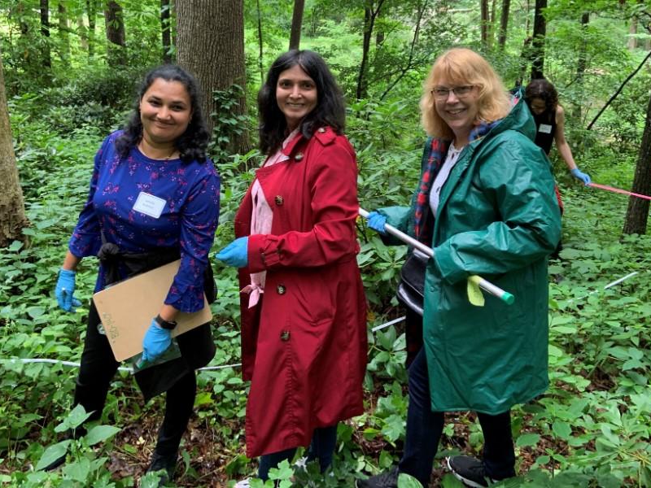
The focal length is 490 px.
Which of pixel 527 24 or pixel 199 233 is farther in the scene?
pixel 527 24

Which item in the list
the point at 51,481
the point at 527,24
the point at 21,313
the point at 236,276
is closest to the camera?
the point at 51,481

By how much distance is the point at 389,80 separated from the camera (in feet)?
34.8

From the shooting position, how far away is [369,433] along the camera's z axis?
2.57 m

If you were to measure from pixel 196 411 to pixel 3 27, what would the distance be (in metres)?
14.3

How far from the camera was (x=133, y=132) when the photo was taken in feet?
7.21

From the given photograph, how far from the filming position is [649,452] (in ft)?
5.71

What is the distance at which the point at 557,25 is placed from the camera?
10.6 m

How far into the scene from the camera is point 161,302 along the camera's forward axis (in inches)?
86.2

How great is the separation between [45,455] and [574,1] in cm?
785

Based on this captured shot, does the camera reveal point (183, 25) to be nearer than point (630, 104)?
Yes

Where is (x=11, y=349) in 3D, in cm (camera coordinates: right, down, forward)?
(-188, 63, 290)

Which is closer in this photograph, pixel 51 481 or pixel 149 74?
pixel 51 481

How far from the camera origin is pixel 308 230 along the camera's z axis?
1.96m

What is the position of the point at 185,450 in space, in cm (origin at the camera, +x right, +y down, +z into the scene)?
(-75, 111, 261)

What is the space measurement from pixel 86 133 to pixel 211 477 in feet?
26.1

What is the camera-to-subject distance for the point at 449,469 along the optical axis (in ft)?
7.86

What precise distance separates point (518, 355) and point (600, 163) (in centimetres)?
1189

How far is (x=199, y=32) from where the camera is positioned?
5270mm

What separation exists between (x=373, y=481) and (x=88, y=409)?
1.44 m

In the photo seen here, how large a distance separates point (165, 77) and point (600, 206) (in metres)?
7.84

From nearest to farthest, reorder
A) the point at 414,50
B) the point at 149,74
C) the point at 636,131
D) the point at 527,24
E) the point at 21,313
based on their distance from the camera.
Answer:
the point at 149,74 < the point at 21,313 < the point at 414,50 < the point at 636,131 < the point at 527,24

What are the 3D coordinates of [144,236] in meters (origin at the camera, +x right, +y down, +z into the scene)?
(-0.79, -0.03, 2.12)
